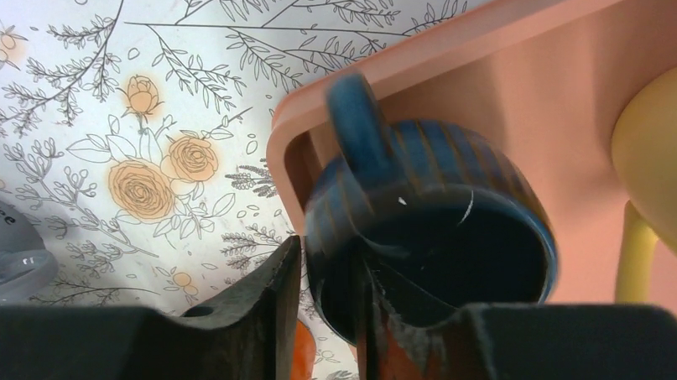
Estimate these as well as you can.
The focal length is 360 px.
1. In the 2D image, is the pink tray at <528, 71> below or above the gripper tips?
above
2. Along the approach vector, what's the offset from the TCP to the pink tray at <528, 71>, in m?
approximately 0.050 m
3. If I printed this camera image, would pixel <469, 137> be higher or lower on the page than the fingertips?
higher
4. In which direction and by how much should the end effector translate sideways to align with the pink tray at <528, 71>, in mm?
82 mm to the right
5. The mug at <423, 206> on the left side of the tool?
nope
